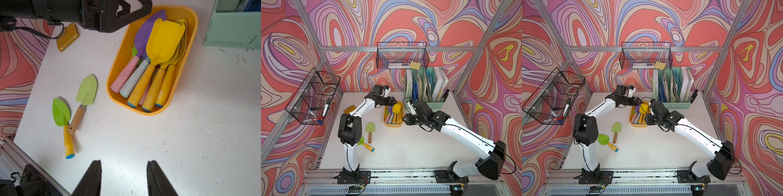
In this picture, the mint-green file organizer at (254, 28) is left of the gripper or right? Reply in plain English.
To grasp the mint-green file organizer at (254, 28), the jaws have to slide right.
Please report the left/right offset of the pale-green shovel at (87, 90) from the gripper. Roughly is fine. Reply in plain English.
Seen from the wrist camera, the pale-green shovel at (87, 90) is offset from the fingertips by 0.14 metres left.
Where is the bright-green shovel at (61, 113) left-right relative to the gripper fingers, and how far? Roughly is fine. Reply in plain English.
In the left-right direction, the bright-green shovel at (61, 113) is displaced from the claw by 0.24 metres left.
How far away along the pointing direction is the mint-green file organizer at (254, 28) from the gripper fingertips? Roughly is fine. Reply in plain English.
To be level with the mint-green file organizer at (254, 28), the gripper must still advance 0.19 metres.
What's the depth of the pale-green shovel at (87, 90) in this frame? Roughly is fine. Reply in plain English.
Looking through the camera, the pale-green shovel at (87, 90) is about 0.41 metres away.
